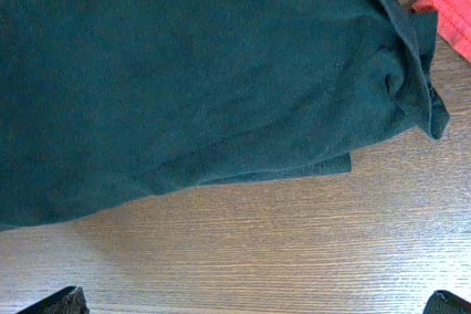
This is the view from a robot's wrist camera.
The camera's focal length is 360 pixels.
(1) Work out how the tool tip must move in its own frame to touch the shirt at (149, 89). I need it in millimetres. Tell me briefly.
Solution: 81mm left, 19mm up and 200mm forward.
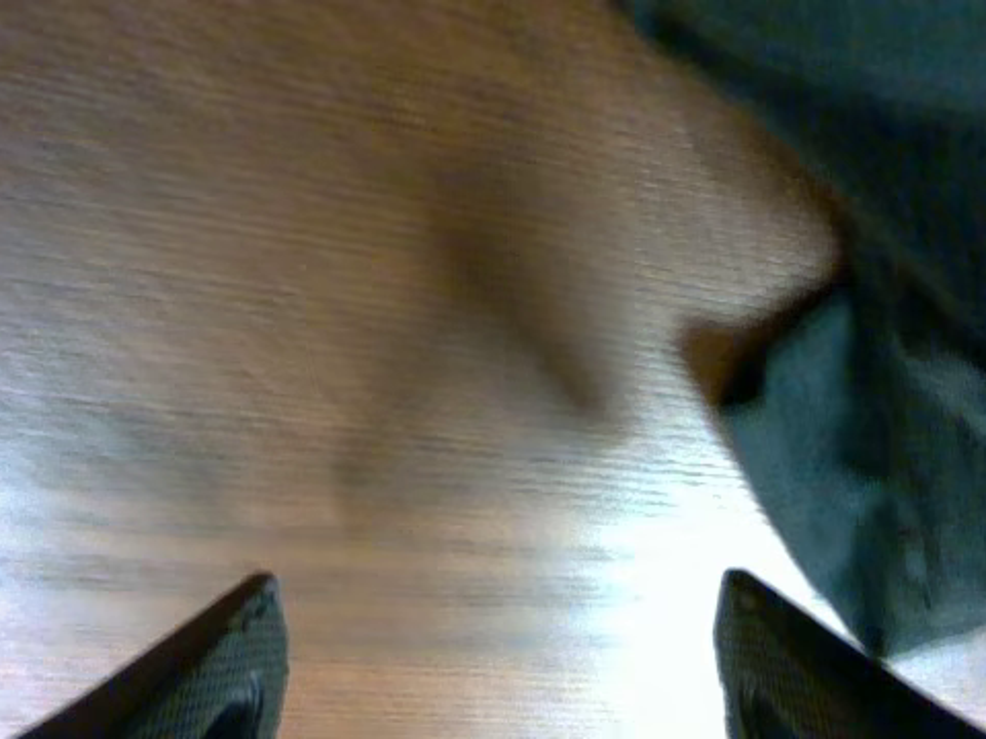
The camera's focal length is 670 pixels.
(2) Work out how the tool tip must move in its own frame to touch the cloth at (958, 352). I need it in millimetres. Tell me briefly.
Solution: 78mm right, 25mm up and 32mm forward.
